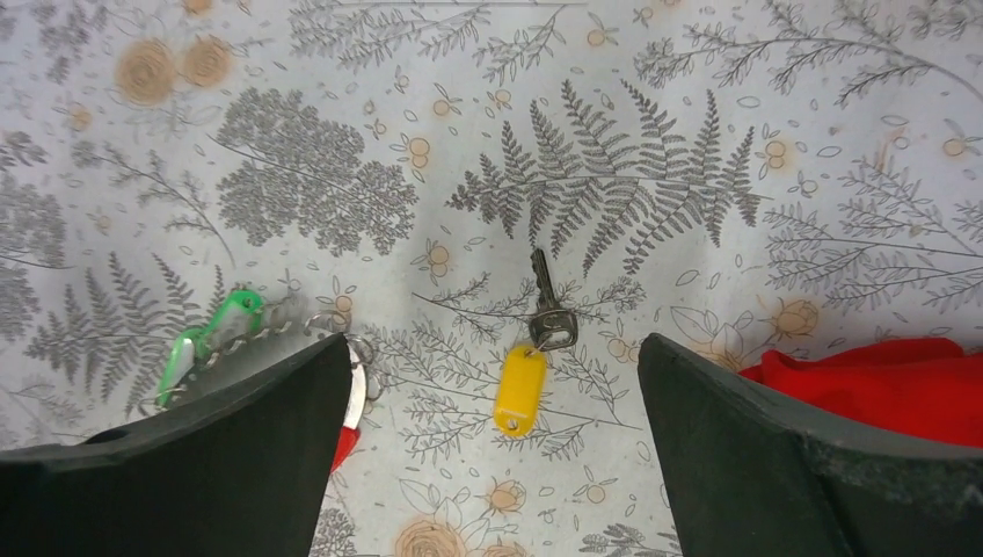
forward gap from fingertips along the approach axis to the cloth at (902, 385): 1cm
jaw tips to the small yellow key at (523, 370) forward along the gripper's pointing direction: 5cm
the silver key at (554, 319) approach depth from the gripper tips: 7cm
